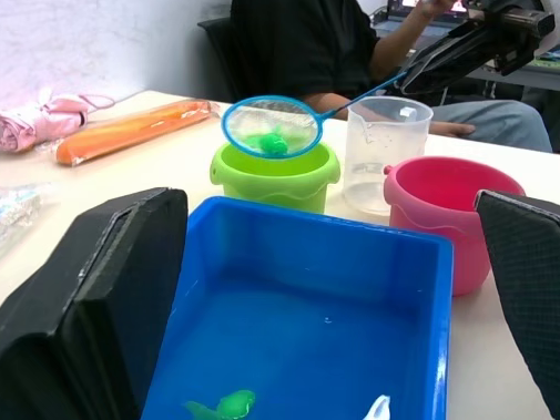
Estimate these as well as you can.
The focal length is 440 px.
**When you look at this photo, can you tell me which of the two, pixel (x=416, y=78) or pixel (x=511, y=112), is positioned farther away from the camera that took it?**
pixel (x=511, y=112)

**Estimate the distance from the camera to pixel (x=130, y=84). No need to be exact.**
87 centimetres

**Tell me which of pixel (x=470, y=122) and pixel (x=273, y=168) is more distant from the lens.**
pixel (x=470, y=122)

**Range to pixel (x=366, y=283)? No need to be exact.**
34 centimetres

**Looking at this photo, what's the depth of pixel (x=217, y=236)? No need to be exact.**
36 centimetres

